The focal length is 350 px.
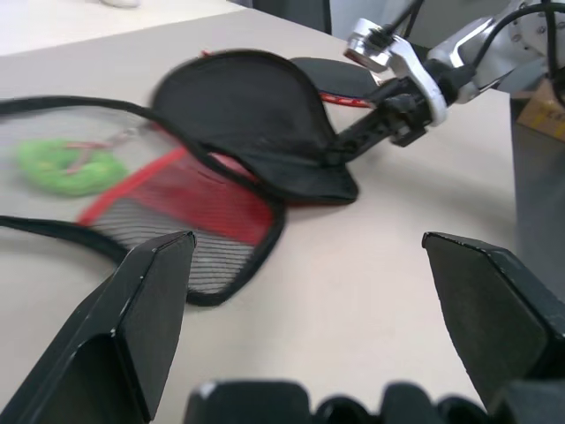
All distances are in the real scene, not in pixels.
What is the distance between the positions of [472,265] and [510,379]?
0.078ft

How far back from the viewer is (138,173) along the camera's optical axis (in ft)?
0.929

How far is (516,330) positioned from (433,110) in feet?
0.943

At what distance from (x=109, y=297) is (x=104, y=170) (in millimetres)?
251

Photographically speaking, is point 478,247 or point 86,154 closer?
point 478,247

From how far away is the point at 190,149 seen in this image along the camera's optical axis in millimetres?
312

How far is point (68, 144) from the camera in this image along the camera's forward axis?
0.983 feet

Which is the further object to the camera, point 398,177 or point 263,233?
point 398,177

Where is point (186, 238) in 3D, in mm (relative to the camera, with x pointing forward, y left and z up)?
(99, 27, -7)

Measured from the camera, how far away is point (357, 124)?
0.338 m

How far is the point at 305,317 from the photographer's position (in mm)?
226

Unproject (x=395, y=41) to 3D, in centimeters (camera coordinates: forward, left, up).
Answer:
(30.5, -9.9, 15.2)

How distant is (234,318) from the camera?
21.7cm

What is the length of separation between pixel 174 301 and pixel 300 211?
0.734 feet

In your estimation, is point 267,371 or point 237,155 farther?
point 237,155

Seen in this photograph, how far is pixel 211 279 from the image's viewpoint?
9.13 inches

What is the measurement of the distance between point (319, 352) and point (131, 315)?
170 millimetres

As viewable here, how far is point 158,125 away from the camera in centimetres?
34.4

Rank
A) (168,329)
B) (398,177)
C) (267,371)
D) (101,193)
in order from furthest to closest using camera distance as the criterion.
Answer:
(398,177), (101,193), (267,371), (168,329)

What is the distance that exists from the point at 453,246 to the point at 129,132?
1.054 ft

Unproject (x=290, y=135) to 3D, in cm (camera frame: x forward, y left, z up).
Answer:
(36.4, -0.6, 8.2)

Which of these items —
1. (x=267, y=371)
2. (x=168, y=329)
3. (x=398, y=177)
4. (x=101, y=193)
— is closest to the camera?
(x=168, y=329)

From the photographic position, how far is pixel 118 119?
347 millimetres
